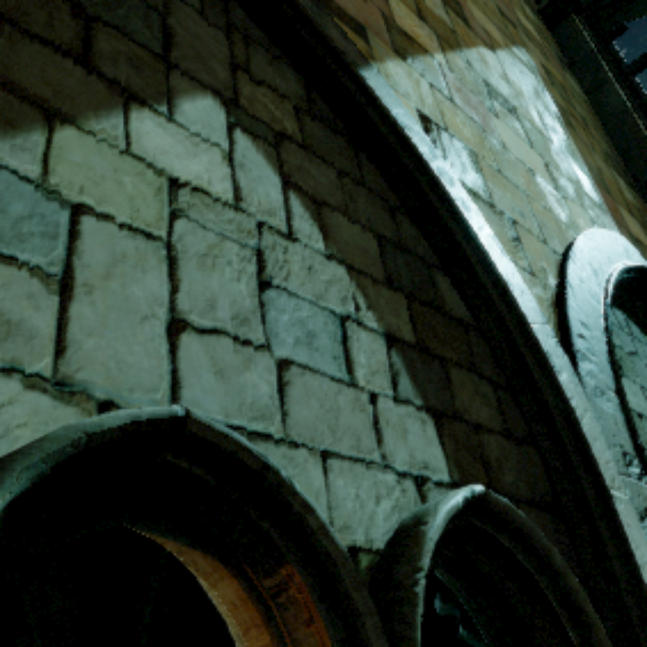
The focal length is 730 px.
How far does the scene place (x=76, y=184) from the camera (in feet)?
5.44

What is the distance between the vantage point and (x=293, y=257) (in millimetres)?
2137

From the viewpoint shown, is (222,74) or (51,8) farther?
(222,74)

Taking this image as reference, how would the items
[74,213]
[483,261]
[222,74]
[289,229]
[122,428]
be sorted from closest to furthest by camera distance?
[122,428] → [74,213] → [289,229] → [222,74] → [483,261]

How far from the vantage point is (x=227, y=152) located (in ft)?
7.11

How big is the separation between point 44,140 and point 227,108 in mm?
753

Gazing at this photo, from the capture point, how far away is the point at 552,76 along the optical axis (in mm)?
7223

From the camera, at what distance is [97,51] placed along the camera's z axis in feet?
6.36

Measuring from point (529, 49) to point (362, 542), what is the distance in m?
6.56

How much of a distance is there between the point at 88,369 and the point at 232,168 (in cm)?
90

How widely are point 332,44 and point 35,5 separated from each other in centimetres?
124

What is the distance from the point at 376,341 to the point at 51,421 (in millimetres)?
1086

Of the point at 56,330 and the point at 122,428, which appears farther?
the point at 56,330

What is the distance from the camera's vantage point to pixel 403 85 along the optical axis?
3487 mm

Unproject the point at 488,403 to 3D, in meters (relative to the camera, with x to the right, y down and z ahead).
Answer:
(0.58, 0.27, 2.56)

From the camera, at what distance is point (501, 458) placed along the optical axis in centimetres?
243

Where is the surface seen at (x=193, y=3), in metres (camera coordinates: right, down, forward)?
(-0.44, -1.09, 2.44)

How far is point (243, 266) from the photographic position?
1.95 metres

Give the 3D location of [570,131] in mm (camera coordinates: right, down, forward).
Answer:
(2256, -1760, 6317)

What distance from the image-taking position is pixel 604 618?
7.68 ft

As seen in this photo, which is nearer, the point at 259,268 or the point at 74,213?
the point at 74,213

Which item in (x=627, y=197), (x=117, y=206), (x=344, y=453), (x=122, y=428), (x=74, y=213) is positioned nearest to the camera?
(x=122, y=428)

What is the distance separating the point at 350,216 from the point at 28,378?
1.39 meters
